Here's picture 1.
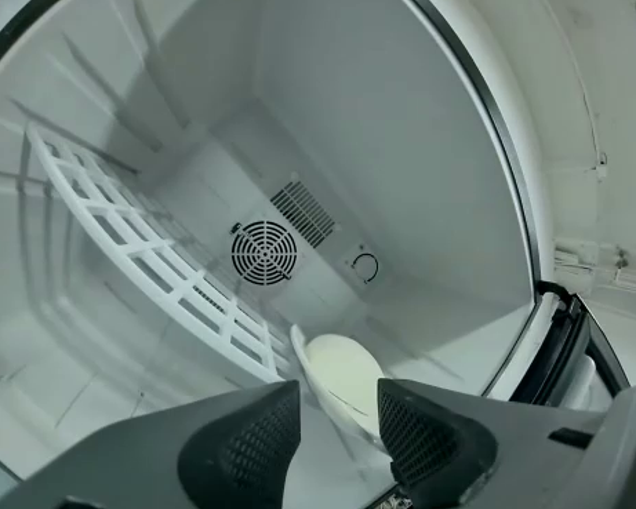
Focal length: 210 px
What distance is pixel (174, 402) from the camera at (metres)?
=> 0.232
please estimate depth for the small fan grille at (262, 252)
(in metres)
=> 0.252
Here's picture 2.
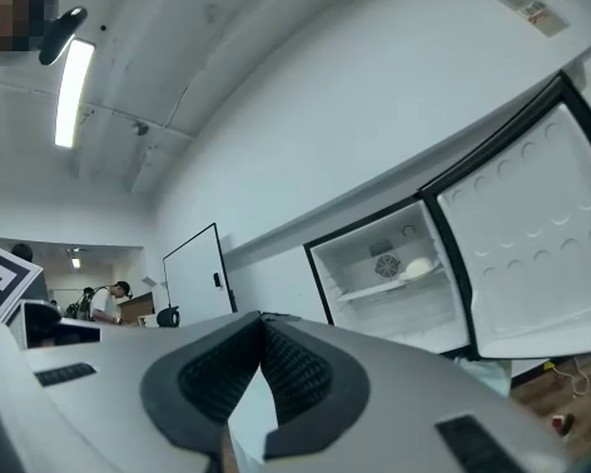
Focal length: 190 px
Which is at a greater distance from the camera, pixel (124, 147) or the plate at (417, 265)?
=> pixel (124, 147)
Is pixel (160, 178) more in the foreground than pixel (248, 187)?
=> No
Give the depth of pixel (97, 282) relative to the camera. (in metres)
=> 2.739
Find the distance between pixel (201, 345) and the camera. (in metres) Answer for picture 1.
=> 0.252
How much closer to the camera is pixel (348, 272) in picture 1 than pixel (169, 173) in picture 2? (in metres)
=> 2.070
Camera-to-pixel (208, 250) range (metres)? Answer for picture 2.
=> 1.484
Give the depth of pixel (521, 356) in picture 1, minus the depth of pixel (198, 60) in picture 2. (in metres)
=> -1.106
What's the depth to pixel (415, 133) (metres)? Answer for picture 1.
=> 0.134
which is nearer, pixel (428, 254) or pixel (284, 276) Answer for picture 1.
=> pixel (428, 254)
